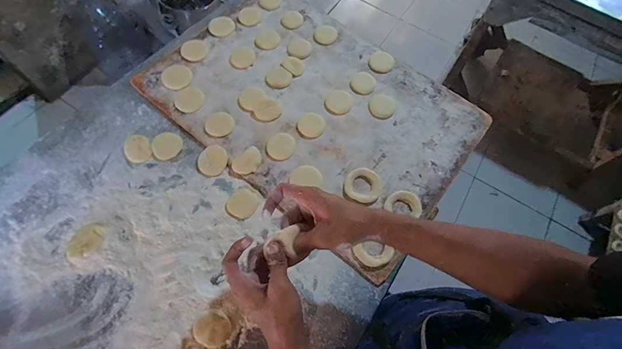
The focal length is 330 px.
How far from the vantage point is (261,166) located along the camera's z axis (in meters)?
0.59

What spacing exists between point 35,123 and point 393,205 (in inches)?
71.55

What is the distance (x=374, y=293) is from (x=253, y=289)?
22.1 cm

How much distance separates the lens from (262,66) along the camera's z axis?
2.236 feet

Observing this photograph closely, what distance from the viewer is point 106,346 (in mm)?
467

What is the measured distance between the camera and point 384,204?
1.864 ft

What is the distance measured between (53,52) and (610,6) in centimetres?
232.6

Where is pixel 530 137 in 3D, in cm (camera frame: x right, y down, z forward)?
(105.2, -18.0, 156.0)

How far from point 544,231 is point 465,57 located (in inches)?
35.47

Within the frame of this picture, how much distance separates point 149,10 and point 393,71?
1601 mm

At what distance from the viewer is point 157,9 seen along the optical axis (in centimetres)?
174.4

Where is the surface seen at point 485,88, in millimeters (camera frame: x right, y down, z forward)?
(855, -424, 1598)

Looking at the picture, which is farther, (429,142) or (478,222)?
(478,222)

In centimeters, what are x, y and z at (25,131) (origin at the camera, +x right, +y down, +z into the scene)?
(-136.3, -20.7, 159.0)

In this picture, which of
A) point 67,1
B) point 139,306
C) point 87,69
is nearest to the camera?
point 139,306

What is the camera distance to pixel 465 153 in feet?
2.03

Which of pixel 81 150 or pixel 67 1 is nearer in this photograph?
pixel 81 150

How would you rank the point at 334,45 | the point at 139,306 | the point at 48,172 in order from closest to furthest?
the point at 139,306, the point at 48,172, the point at 334,45

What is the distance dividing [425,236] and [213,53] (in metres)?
0.56

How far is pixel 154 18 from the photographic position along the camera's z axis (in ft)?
5.76

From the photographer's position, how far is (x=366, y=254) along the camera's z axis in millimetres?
526

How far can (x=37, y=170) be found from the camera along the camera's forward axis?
1.867 feet

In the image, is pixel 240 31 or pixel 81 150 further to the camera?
pixel 240 31
